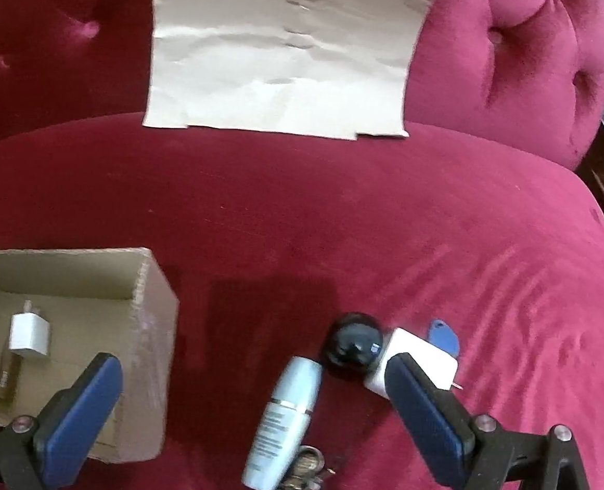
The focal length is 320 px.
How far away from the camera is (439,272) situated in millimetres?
253

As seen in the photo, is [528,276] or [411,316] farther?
[528,276]

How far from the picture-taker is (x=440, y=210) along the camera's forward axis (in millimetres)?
291

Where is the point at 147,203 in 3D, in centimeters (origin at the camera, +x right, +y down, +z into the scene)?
(-14.1, -4.0, 27.0)

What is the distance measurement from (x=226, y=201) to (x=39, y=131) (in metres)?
0.366

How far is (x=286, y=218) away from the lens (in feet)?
0.887

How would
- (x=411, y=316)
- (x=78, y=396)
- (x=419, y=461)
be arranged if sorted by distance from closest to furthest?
1. (x=78, y=396)
2. (x=419, y=461)
3. (x=411, y=316)

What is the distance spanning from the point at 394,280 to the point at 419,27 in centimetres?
29.4

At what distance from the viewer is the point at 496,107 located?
36.4 cm

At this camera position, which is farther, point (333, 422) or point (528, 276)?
point (528, 276)

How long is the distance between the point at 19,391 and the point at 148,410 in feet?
0.445

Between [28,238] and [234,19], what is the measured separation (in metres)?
0.326

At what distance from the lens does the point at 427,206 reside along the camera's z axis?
0.958ft

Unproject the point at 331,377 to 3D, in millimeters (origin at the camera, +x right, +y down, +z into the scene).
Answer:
(22, 89, 203)

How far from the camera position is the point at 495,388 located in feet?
0.666

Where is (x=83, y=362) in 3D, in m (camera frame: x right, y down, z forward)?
(-0.157, 0.086, 0.182)

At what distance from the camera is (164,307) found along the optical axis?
0.615 feet

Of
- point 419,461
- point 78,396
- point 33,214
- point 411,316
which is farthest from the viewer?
point 33,214

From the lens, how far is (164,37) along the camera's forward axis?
29.3 centimetres

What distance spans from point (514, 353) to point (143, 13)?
524 mm

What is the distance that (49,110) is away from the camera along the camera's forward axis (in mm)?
347

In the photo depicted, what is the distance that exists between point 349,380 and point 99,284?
18.8cm

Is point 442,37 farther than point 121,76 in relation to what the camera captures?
No
